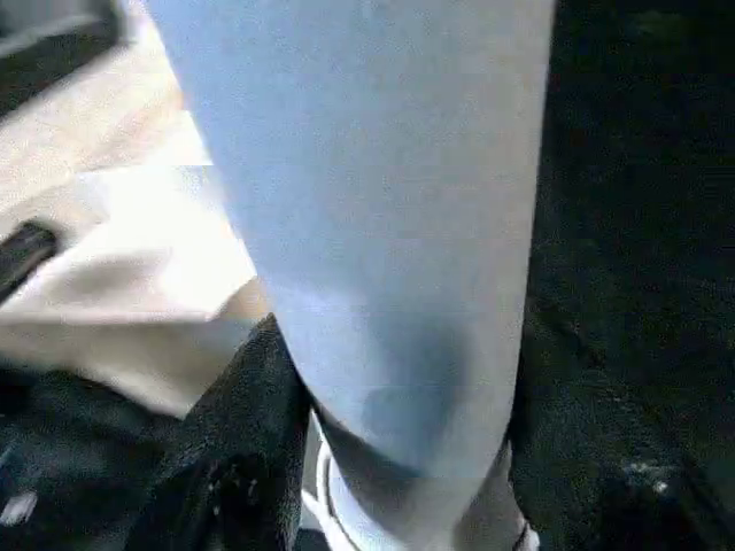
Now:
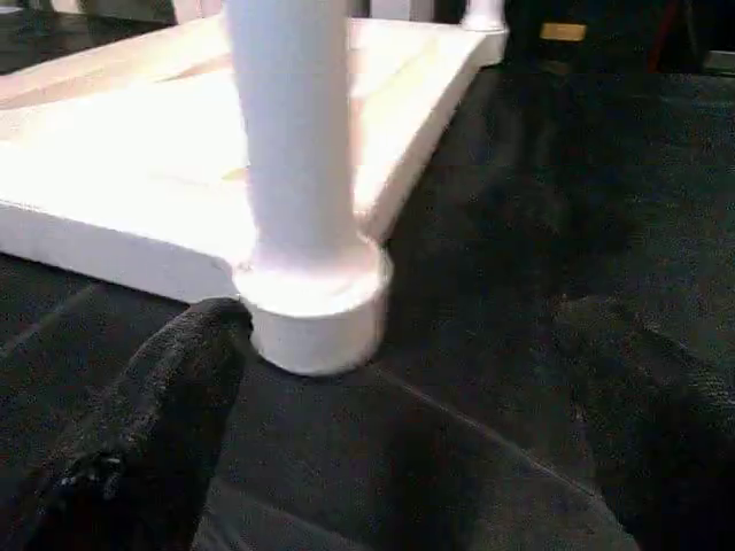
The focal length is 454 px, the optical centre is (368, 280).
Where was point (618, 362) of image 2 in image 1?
on the gripper
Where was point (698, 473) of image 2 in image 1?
on the gripper
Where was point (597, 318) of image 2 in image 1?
on the gripper
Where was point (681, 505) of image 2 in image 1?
on the gripper
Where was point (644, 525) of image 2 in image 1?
on the gripper
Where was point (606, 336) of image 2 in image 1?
on the gripper
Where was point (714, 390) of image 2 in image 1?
on the gripper
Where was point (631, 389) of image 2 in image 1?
on the gripper
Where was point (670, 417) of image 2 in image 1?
on the gripper
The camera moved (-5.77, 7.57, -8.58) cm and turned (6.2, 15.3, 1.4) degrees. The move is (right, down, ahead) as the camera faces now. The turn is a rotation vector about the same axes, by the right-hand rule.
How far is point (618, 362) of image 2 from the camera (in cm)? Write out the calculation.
In image 1: it moves with the camera, so can't triangulate
Depth ≈ 7.2 cm
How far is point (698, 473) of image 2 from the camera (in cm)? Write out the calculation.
In image 1: it moves with the camera, so can't triangulate
Depth ≈ 5.8 cm
